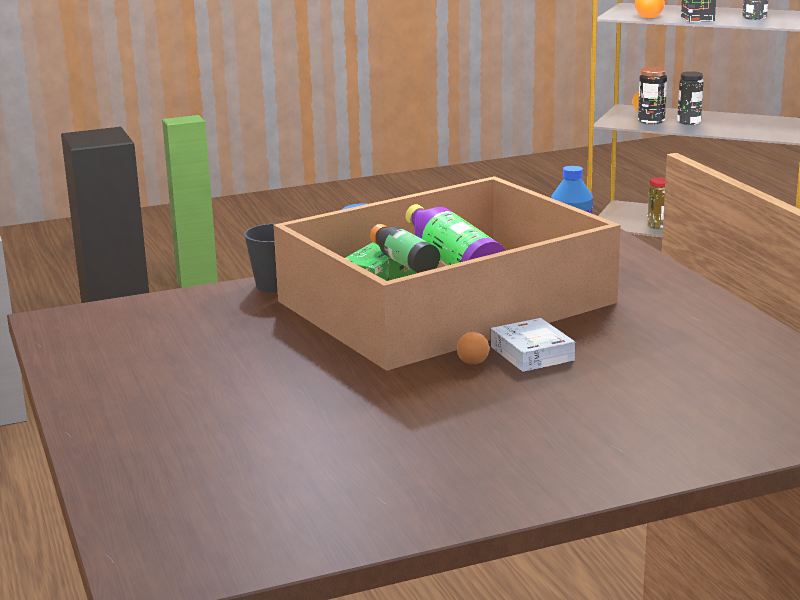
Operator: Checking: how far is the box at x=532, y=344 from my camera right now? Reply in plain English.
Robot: The distance from the camera to the box at x=532, y=344 is 1.75 m.
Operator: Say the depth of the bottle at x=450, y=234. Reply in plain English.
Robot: Looking through the camera, the bottle at x=450, y=234 is about 1.85 m away.
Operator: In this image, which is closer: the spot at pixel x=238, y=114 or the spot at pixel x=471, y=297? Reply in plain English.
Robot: Comparing the spot at pixel x=238, y=114 with the spot at pixel x=471, y=297, the nearer to the camera is the spot at pixel x=471, y=297.
